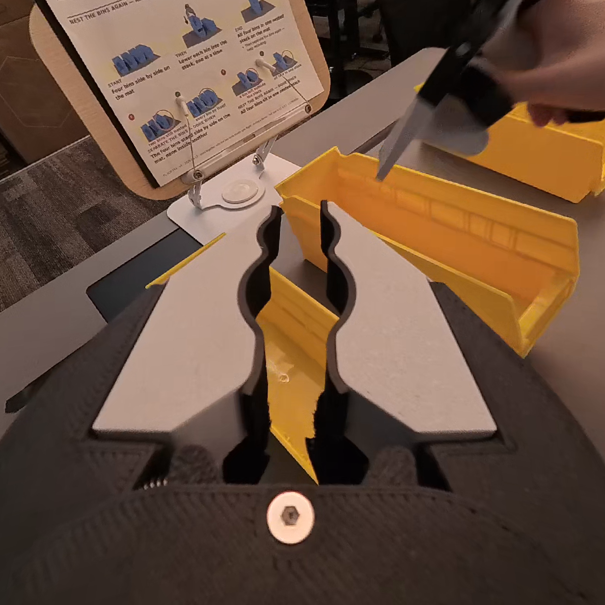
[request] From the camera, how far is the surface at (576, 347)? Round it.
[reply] Depth: 41 centimetres.
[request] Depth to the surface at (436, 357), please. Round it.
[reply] Its depth is about 8 centimetres.
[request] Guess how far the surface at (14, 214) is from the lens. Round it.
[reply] The depth is 206 centimetres.
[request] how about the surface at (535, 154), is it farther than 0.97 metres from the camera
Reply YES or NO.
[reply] NO
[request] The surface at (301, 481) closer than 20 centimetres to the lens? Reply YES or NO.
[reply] NO
